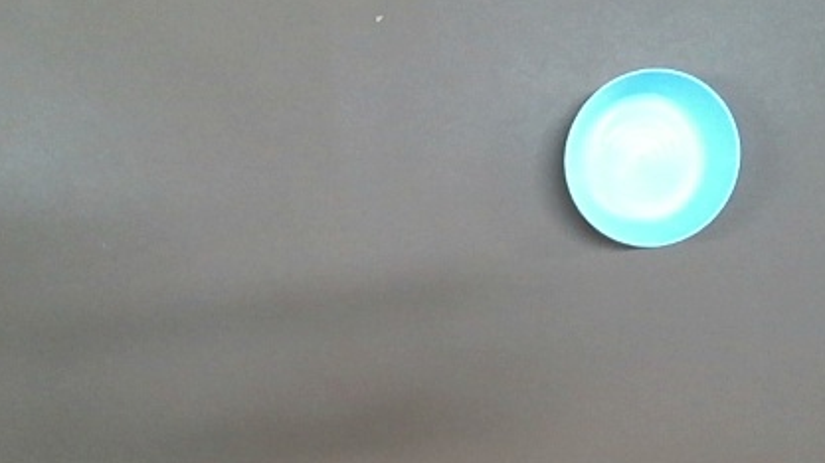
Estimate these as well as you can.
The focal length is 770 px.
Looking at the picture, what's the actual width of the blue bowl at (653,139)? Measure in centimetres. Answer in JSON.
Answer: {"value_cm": 12}
